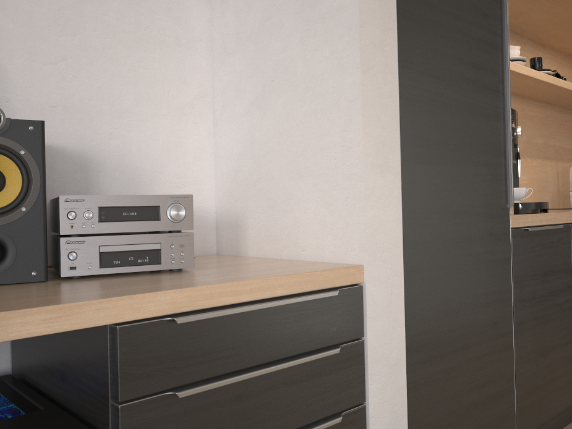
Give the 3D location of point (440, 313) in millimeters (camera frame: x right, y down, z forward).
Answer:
(424, 270, 1517)

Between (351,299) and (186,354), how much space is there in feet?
1.47

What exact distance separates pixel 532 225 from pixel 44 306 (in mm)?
1649

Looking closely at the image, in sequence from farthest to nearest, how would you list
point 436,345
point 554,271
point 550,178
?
point 550,178
point 554,271
point 436,345

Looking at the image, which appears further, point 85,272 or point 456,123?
point 456,123

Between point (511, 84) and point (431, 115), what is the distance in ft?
5.41

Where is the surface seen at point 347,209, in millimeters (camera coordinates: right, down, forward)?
(148, -11, 1333)

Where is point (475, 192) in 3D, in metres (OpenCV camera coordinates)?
(0.57, -0.07, 1.66)

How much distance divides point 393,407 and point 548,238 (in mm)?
1021

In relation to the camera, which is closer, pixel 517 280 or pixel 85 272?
pixel 85 272

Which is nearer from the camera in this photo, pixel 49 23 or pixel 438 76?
pixel 49 23

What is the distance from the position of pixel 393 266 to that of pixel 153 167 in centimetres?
74

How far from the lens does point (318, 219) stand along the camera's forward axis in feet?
4.61

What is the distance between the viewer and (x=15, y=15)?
1.33 m

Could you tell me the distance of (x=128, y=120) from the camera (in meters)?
1.54

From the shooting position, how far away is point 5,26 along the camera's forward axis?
1.32 metres

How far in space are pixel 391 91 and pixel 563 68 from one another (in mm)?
2834

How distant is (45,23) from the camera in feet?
4.53

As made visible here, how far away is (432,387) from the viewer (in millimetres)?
1484

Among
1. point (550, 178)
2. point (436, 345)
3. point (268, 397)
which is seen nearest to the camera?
point (268, 397)

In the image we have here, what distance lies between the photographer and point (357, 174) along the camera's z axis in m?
1.31

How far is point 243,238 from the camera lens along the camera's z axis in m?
1.63

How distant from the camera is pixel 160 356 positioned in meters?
0.93
